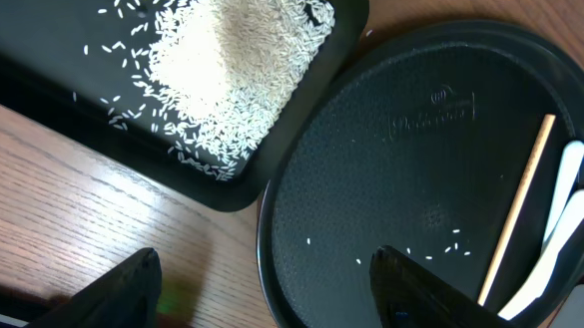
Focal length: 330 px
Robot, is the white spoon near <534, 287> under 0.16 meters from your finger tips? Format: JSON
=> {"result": false}
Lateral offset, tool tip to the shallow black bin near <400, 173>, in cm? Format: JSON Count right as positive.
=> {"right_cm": 12.3}
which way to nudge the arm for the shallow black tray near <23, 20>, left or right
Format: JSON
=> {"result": "left"}
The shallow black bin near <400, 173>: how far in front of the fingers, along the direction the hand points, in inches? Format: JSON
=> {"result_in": 7.3}
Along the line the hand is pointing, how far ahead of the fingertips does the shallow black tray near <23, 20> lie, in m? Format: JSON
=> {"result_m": 0.162}
